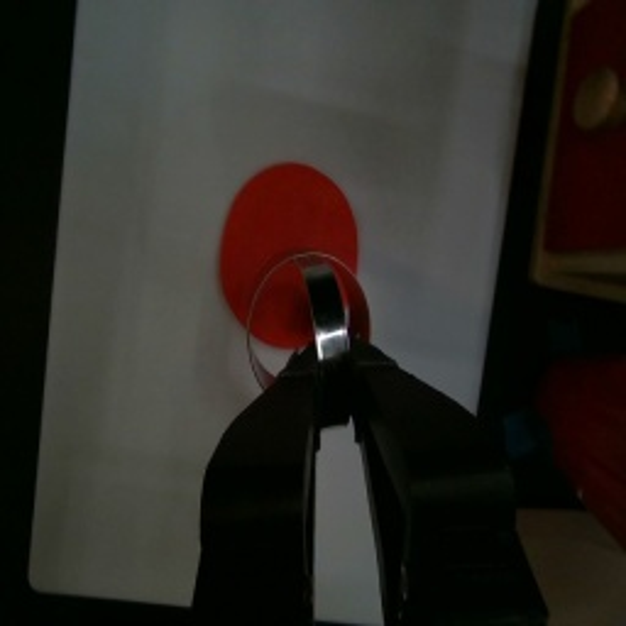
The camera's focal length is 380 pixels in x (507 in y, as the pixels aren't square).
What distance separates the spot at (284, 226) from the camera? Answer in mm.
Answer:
About 260 mm.
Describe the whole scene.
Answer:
A black two-fingered gripper holds the handle of a thin, round-rimmed object above a pale rectangular surface. A flat red round shape lies on that surface. The surroundings are dark, with a red, wood-edged object and other red material at the right.
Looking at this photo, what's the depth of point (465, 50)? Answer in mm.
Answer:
About 273 mm.
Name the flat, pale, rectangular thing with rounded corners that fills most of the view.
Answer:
A white board or tray
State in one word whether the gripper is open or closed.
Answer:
Closed
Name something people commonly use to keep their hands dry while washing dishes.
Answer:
Rubber gloves
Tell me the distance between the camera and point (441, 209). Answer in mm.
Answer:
About 276 mm.
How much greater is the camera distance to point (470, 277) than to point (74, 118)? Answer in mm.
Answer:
About 38 mm.
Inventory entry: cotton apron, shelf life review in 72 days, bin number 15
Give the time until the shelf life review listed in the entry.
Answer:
72 days
